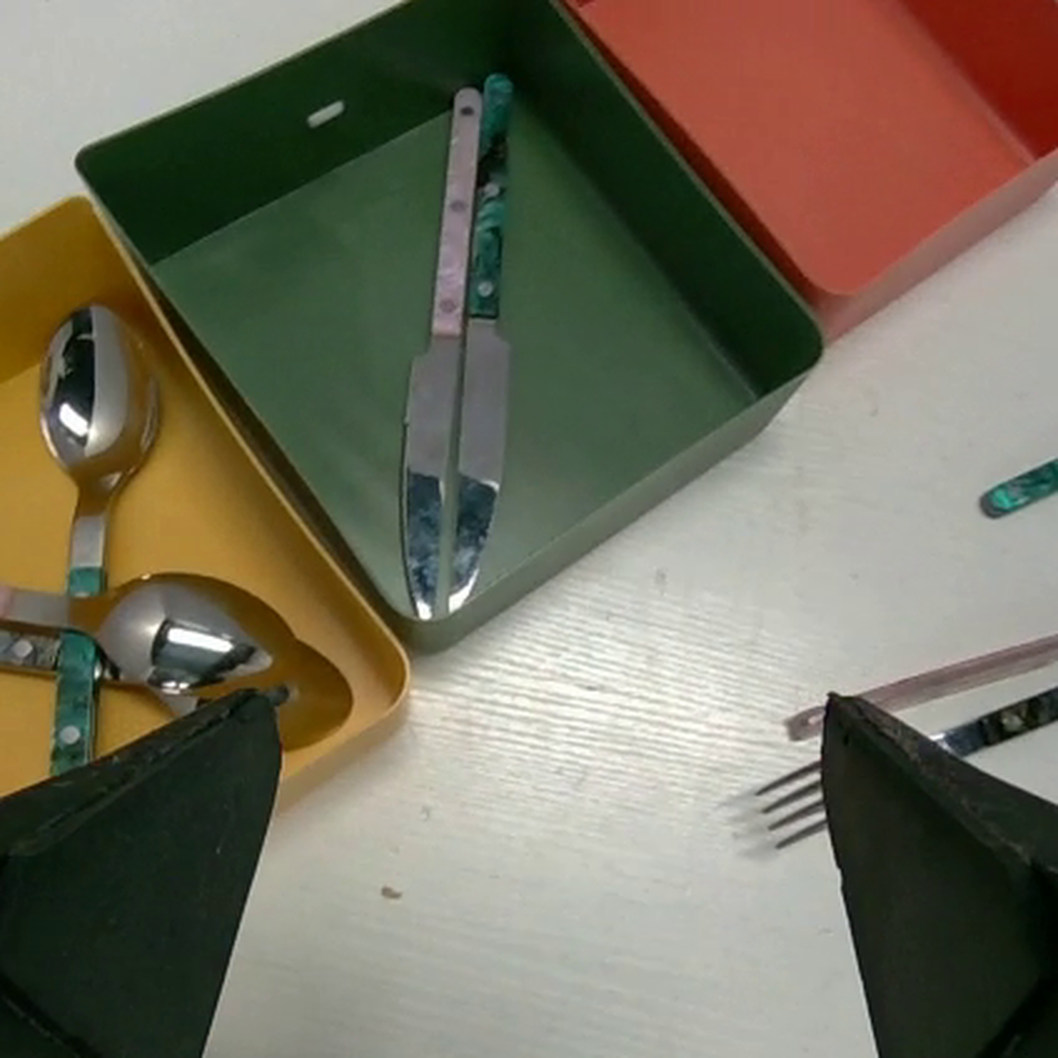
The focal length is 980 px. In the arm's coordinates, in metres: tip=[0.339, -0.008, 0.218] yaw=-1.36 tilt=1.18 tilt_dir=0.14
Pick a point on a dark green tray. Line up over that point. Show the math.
Dark green tray: pixel (285, 233)
Where the gripper would land: (469, 818)
Offset right in the image ≈ -0.083 m
Offset up in the image ≈ 0.228 m
Image right, in the arm's axes = (cos(yaw), sin(yaw)) = (cos(-1.36), sin(-1.36)) = (0.209, -0.978)
Image up, in the arm's axes = (-sin(yaw), cos(yaw)) = (0.978, 0.209)
Move = offset right · image right + offset up · image up = -0.083 · (0.209, -0.978) + 0.228 · (0.978, 0.209) = (0.206, 0.129) m
Target = tip + move = (0.339, -0.008) + (0.206, 0.129) = (0.545, 0.121) m
Length of the move = √(0.206² + 0.129²) = 0.243 m
Lined up before moving (within 0.02 m)? 0.243 ≥ 0.02, so no
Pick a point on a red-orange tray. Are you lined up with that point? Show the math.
Red-orange tray: pixel (867, 133)
Where the gripper would land: (469, 818)
Offset right in the image ≈ 0.168 m
Offset up in the image ≈ 0.308 m
Image right, in the arm's axes = (cos(yaw), sin(yaw)) = (cos(-1.36), sin(-1.36)) = (0.209, -0.978)
Image up, in the arm's axes = (-sin(yaw), cos(yaw)) = (0.978, 0.209)
Move = offset right · image right + offset up · image up = 0.168 · (0.209, -0.978) + 0.308 · (0.978, 0.209) = (0.336, -0.100) m
Target = tip + move = (0.339, -0.008) + (0.336, -0.100) = (0.675, -0.108) m
Length of the move = √(0.336² + (-0.100)²) = 0.351 m
Lined up (within 0.02 m)? 0.351 ≥ 0.02, so no
